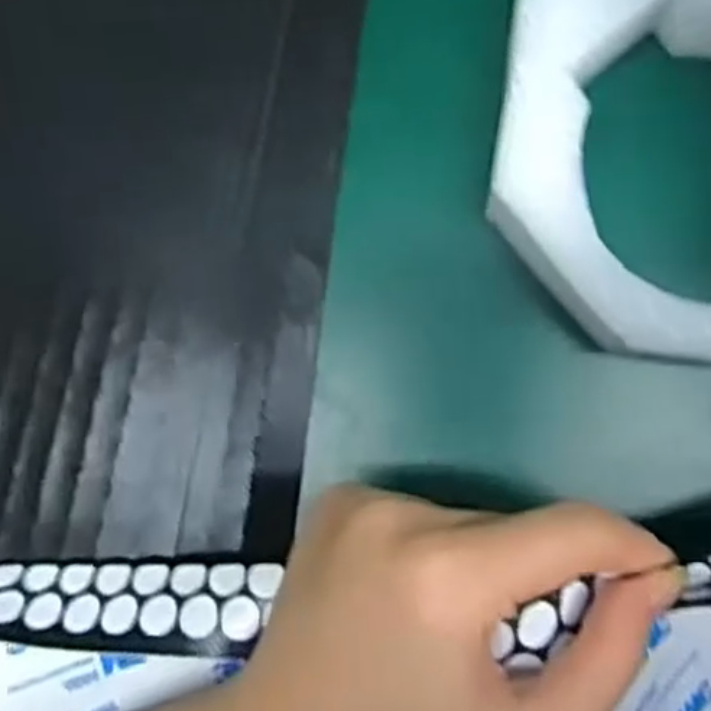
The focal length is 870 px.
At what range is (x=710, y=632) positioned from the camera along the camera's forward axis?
0.241 m

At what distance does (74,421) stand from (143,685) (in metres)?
0.099

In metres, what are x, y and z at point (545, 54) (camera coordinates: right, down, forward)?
(0.055, -0.088, 0.239)

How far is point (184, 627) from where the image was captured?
24.1 cm

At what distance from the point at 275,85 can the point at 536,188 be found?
0.094m

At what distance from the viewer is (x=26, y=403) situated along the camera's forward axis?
314 mm

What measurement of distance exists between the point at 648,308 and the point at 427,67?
0.115 m

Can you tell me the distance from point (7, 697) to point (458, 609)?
15.2cm

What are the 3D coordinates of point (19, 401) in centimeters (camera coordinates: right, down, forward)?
(-11.4, 1.3, 31.3)

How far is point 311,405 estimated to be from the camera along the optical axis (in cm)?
27.7

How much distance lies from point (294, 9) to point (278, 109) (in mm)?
36

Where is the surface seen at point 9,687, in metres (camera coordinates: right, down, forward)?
(-0.094, 0.088, 0.264)

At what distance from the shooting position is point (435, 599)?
0.568 feet

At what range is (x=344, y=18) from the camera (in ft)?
0.913

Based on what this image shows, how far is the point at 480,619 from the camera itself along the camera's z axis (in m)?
0.175

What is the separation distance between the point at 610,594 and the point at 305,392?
11.1 centimetres

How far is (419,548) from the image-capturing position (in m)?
0.178

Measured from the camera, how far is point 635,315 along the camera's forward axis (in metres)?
0.236
